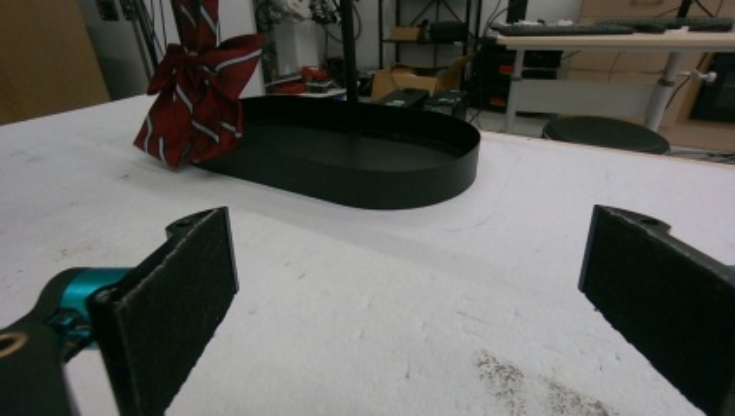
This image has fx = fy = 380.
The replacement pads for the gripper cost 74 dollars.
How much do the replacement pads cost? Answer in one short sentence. The replacement pads cost 74 dollars.
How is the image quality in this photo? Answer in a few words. Slightly soft and grainy, with muted indoor lighting.
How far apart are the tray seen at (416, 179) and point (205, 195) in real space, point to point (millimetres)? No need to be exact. 162 mm.
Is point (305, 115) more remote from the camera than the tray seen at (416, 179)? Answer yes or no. Yes.
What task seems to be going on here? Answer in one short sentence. The gripper seems to be getting ready to handle the striped red cloth hanging by the black tray.
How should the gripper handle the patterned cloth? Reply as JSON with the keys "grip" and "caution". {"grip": "pinch a loose fold of the cloth gently between the jaws", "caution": "avoid pulling hard, as it may be caught or tied"}
